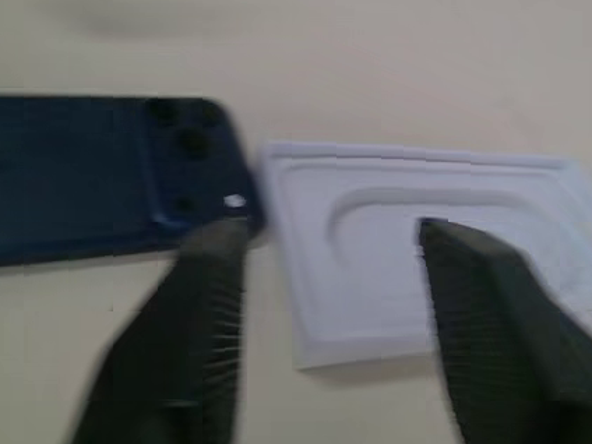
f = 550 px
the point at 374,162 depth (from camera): 26.0 cm.
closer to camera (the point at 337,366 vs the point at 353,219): The point at 337,366.
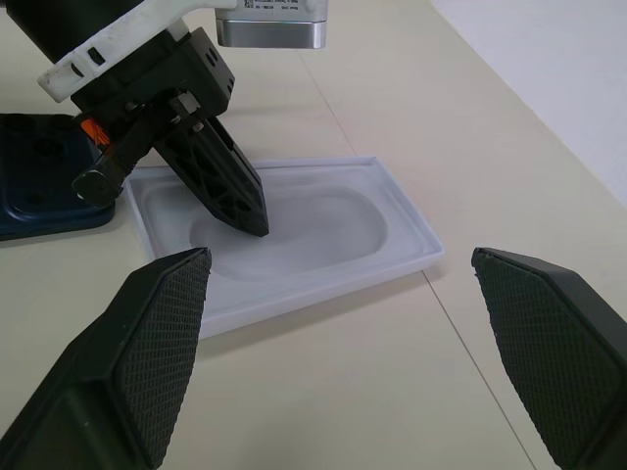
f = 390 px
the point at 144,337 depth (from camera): 6.3 cm.
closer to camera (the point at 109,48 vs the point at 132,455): The point at 132,455.
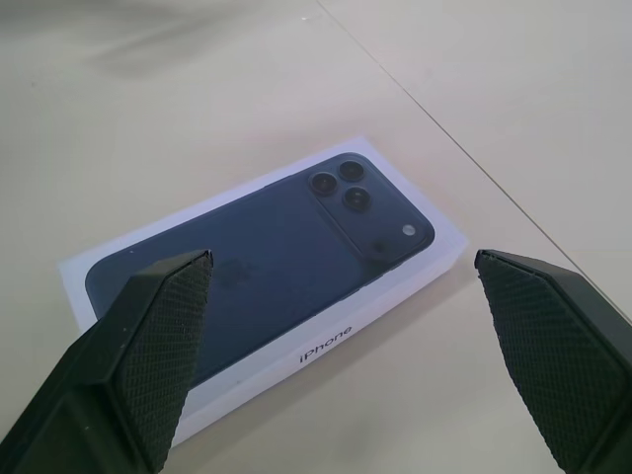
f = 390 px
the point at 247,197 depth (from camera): 20.4 cm.
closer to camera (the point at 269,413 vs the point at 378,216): The point at 269,413.
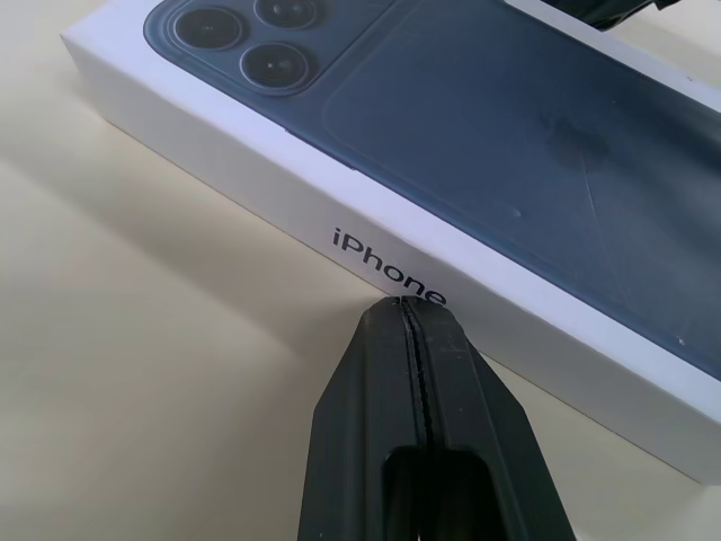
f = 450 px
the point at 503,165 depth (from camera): 9.2 cm.
